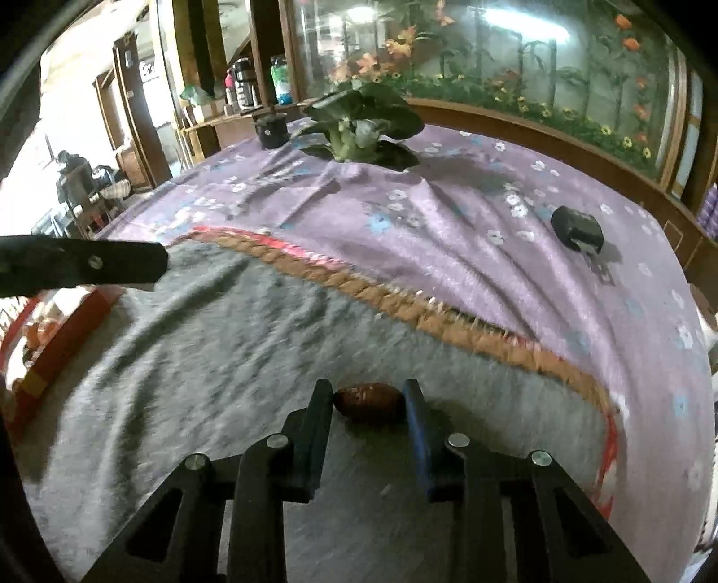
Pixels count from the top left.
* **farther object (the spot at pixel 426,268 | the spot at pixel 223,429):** the spot at pixel 426,268
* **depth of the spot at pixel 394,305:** 15.7 centimeters
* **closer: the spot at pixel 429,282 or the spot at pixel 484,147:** the spot at pixel 429,282
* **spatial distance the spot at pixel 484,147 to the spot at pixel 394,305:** 40.5 centimeters
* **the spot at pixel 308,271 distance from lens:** 18.1 centimeters
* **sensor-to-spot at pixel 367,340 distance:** 14.8 centimeters
